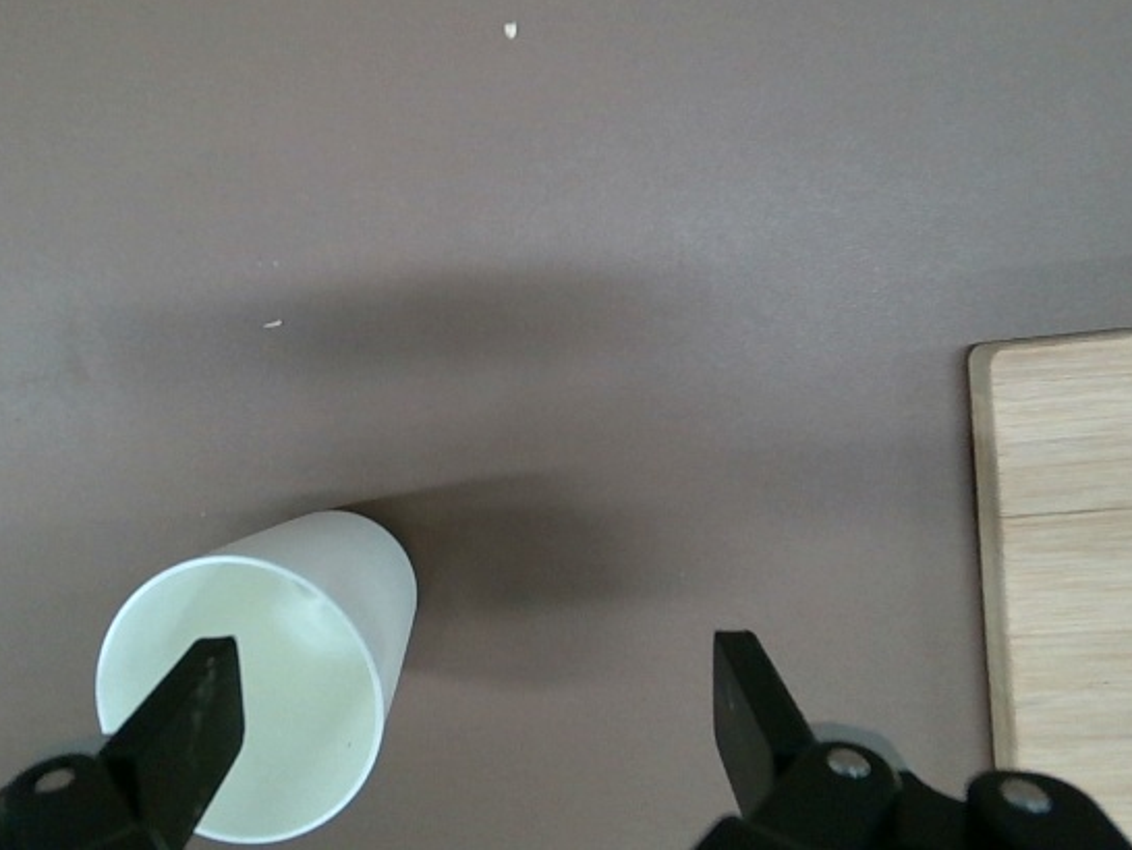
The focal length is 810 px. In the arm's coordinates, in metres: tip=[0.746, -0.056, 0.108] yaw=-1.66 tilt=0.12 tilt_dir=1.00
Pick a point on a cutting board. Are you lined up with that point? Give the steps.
Cutting board: pixel (1079, 419)
Going straight down, the gripper lands at: (530, 512)
Gap right in the picture ≈ 0.168 m
Gap up in the picture ≈ 0.033 m
Picture right, in the arm's axes = (cos(yaw), sin(yaw)) = (cos(-1.66), sin(-1.66)) = (-0.089, -0.996)
Picture up, in the arm's axes = (-sin(yaw), cos(yaw)) = (0.996, -0.089)
Move = gap right × picture right + gap up × picture up = 0.168 × (-0.089, -0.996) + 0.033 × (0.996, -0.089) = (0.018, -0.170) m
New position = tip + move = (0.746, -0.056) + (0.018, -0.170) = (0.764, -0.226) m
Length of the move = √(0.018² + (-0.170)²) = 0.171 m
Lined up (within 0.02 m)? 0.171 ≥ 0.02, so no
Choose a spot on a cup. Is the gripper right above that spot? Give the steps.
Cup: pixel (338, 589)
Going straight down, the gripper lands at: (530, 512)
Gap right in the picture ≈ -0.043 m
Gap up in the picture ≈ -0.003 m
Picture right, in the arm's axes = (cos(yaw), sin(yaw)) = (cos(-1.66), sin(-1.66)) = (-0.089, -0.996)
Picture up, in the arm's axes = (-sin(yaw), cos(yaw)) = (0.996, -0.089)
Move = gap right × picture right + gap up × picture up = -0.043 × (-0.089, -0.996) + (-0.003) × (0.996, -0.089) = (0.001, 0.043) m
New position = tip + move = (0.746, -0.056) + (0.001, 0.043) = (0.747, -0.013) m
Length of the move = √(0.001² + 0.043²) = 0.043 m
Lined up (within 0.02 m)? 0.043 ≥ 0.02, so no
